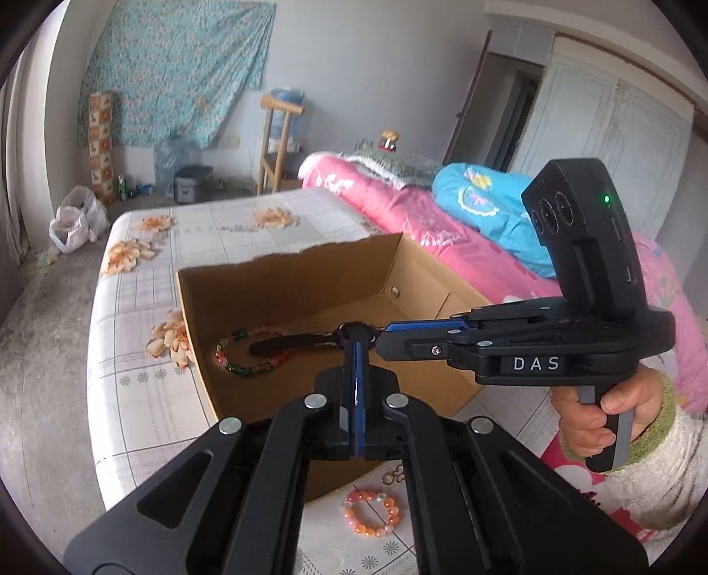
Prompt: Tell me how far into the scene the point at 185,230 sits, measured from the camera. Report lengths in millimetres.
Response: Around 460 millimetres.

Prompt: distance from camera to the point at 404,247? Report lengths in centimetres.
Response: It's roughly 38.6 centimetres from the lens.

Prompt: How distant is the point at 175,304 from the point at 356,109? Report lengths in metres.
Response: Roughly 2.204 metres.

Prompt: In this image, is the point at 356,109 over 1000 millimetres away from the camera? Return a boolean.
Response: true

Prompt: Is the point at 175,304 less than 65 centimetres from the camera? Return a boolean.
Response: true

